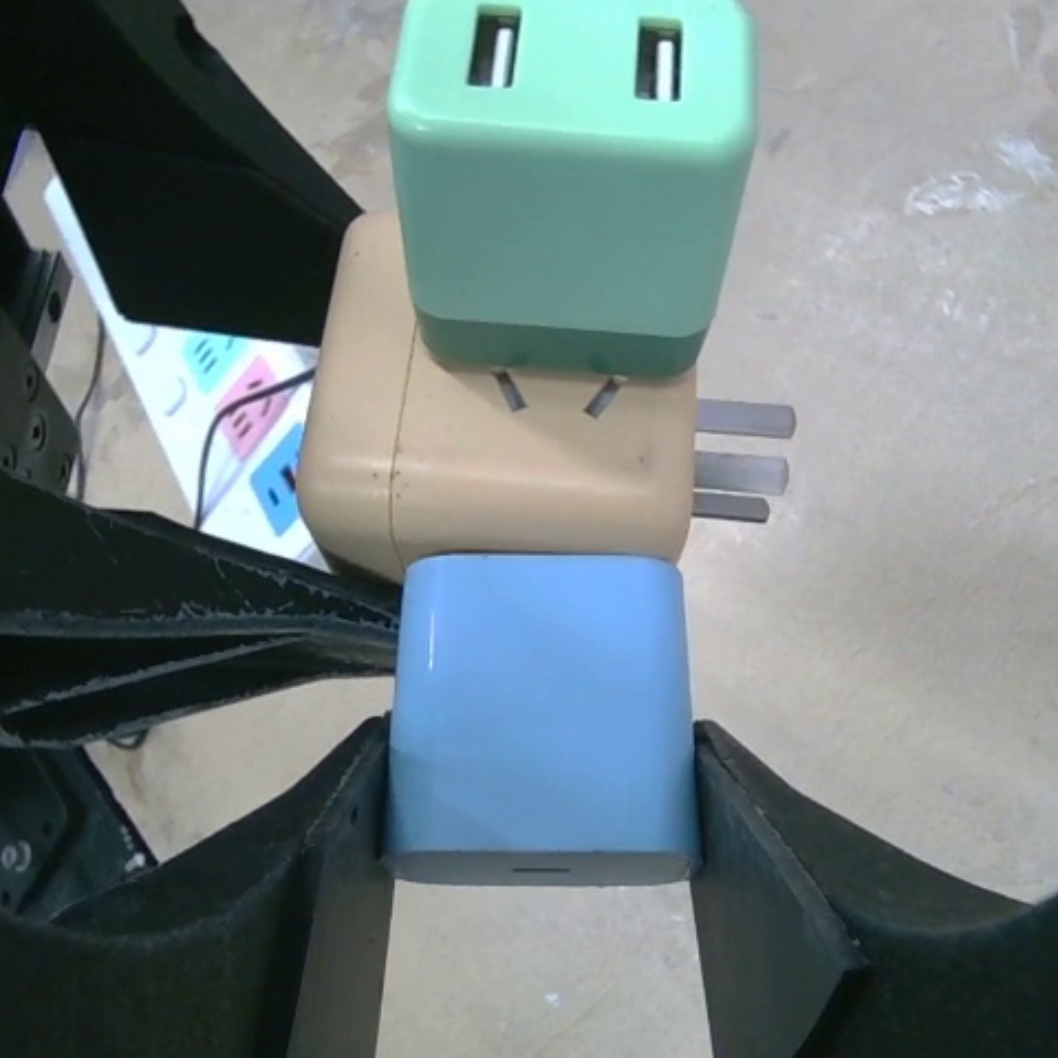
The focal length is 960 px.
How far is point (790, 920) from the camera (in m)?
0.08
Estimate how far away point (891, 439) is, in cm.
28.3
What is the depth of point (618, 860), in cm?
12.1
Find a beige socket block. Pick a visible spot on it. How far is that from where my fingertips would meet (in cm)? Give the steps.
Where the fingertips would meet: pixel (544, 712), depth ≈ 14.8 cm
Beige socket block: pixel (439, 474), depth ≈ 13.3 cm
Forward = object depth - fingertip depth = 13.3 - 14.8 = -1.5 cm
Right of the fingertips ≈ -1.4 cm
Down from the fingertips ≈ -3.5 cm
Distance = sqrt(forward^2 + right^2 + down^2) = sqrt((-1.5)^2 + (-1.4)^2 + (-3.5)^2) = 4.1 cm
